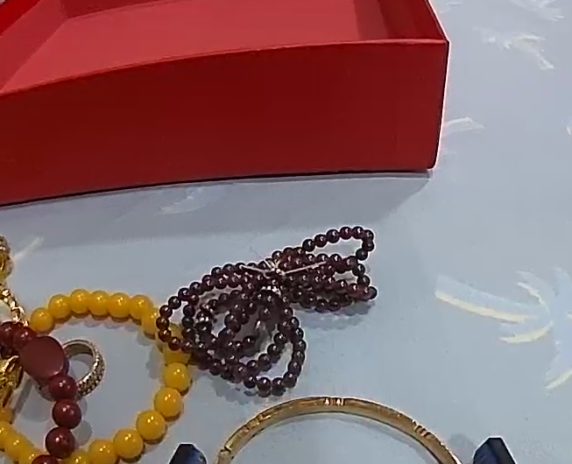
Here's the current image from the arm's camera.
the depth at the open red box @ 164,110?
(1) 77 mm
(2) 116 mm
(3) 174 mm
3
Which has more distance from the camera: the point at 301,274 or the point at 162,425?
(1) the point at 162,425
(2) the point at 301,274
2
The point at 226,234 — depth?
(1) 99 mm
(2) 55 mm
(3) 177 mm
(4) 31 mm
3
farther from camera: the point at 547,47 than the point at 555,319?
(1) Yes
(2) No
1
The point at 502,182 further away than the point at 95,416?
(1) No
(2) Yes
2
